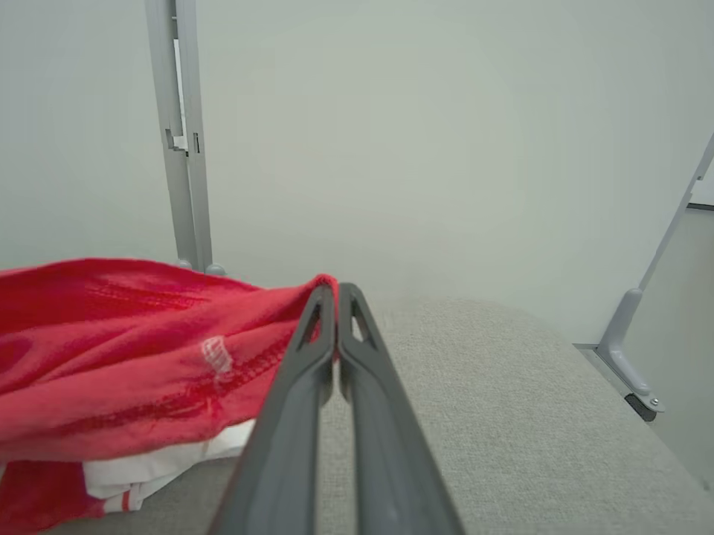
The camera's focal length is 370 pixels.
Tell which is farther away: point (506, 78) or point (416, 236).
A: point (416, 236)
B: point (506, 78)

A

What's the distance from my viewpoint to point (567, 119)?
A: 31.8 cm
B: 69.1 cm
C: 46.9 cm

B

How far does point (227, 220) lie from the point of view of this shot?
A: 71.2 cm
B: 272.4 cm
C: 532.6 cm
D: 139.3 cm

A

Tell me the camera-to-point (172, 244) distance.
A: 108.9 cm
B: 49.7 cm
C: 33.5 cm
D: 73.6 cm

D

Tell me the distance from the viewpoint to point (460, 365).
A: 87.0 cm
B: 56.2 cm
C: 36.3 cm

C

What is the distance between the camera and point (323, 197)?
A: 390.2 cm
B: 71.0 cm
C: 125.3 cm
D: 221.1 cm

B

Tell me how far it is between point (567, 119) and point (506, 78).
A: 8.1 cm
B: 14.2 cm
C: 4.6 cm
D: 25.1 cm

B

